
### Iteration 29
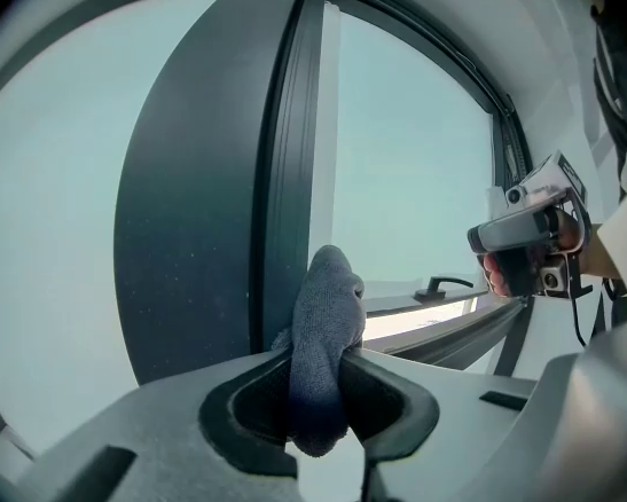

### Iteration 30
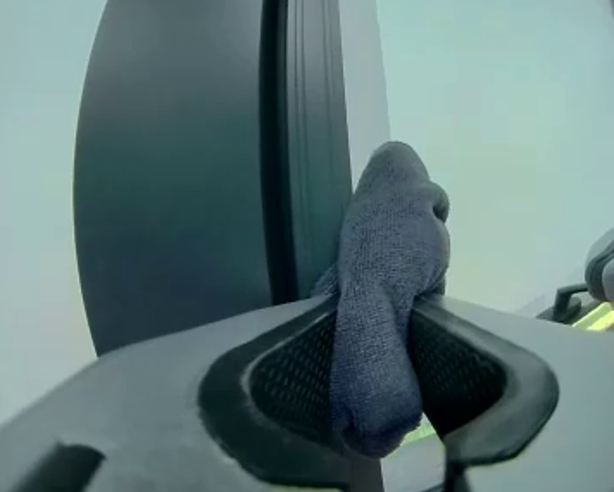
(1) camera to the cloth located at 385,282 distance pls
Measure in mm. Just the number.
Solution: 90
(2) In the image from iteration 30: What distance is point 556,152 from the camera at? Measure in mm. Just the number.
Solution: 275
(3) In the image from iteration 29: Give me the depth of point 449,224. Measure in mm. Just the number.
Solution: 407
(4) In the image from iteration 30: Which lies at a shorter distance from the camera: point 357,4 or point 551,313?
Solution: point 357,4
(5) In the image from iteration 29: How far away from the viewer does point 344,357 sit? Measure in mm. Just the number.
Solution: 83
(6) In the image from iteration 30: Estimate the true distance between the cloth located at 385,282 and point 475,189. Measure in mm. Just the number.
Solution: 278
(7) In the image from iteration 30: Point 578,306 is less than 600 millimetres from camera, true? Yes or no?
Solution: yes
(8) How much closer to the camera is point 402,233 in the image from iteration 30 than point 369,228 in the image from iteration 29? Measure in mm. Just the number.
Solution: 238
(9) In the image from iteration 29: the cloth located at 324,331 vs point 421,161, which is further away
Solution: point 421,161
